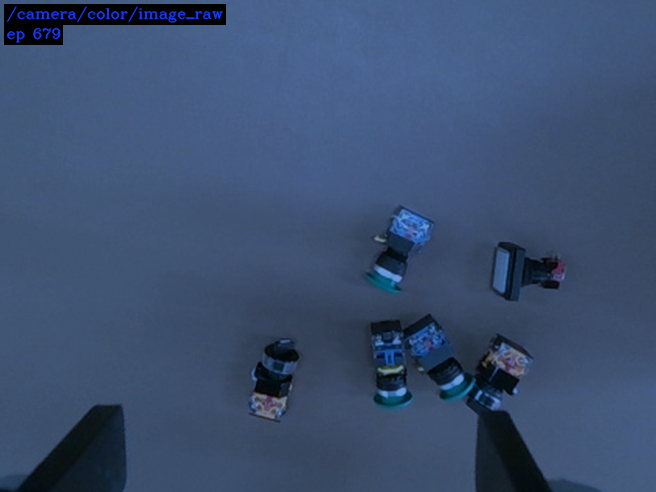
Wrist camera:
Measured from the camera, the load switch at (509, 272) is 56.2 centimetres away.
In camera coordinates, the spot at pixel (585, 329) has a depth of 60.0 centimetres.
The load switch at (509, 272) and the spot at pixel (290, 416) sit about 26.5 centimetres from each other.
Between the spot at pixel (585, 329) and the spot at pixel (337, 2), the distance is 40.2 centimetres.
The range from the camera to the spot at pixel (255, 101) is 56.2 centimetres.
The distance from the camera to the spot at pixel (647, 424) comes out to 61.9 centimetres.
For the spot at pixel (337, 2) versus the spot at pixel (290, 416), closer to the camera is the spot at pixel (337, 2).
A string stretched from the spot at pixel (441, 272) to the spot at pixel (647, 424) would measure 27.1 centimetres.
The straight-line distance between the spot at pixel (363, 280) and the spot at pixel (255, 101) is 20.2 centimetres.
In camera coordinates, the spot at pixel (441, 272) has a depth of 59.1 centimetres.
